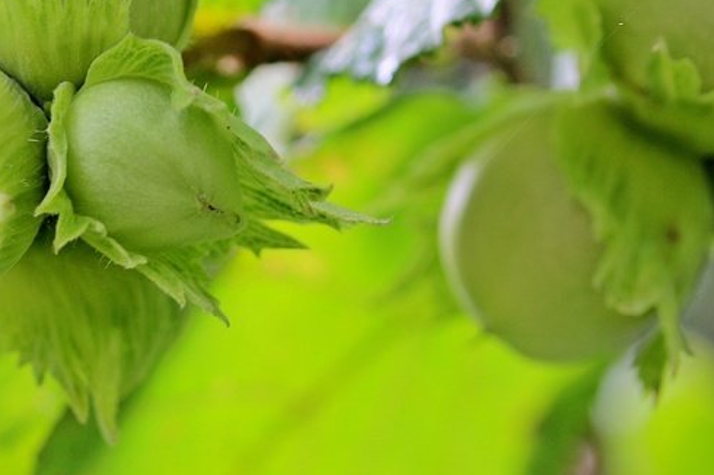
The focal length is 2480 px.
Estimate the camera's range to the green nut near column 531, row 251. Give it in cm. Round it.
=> 20 centimeters.
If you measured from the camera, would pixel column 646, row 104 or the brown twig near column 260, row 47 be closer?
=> Pixel column 646, row 104.
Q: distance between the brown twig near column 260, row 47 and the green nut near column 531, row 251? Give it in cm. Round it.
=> 4 centimeters.
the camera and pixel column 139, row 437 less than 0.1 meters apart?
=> No.
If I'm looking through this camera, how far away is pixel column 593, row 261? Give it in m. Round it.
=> 0.19 meters.
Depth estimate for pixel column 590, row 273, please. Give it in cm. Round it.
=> 19 centimeters.
